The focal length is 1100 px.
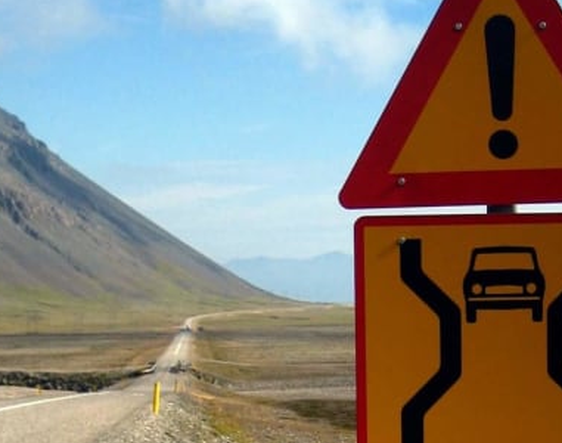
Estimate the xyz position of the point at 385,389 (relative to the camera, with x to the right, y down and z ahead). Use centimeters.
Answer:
(28, 45, 291)

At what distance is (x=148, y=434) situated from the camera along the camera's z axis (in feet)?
71.6

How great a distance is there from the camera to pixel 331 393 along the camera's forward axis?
48515 millimetres

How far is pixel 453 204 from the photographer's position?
118 inches

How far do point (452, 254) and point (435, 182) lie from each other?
0.73 ft

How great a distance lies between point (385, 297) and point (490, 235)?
32 cm

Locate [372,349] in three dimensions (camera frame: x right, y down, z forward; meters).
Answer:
(0.24, 0.34, 2.90)

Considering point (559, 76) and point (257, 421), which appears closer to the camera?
point (559, 76)

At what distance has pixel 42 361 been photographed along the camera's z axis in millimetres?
78750

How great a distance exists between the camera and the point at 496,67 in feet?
10.1

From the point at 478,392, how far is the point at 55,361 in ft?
255

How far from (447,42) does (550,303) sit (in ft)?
2.52

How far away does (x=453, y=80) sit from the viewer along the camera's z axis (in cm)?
307

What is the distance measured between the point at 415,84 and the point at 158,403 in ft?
91.2

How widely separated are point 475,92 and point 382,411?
0.91 m

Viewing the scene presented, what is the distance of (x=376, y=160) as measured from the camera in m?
3.06

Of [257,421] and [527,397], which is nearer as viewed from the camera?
[527,397]

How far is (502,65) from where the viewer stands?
3084mm

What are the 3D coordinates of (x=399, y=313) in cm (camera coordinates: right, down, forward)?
(31, 24, 291)

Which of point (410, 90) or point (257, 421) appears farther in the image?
point (257, 421)

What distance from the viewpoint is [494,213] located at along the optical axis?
2.96 meters
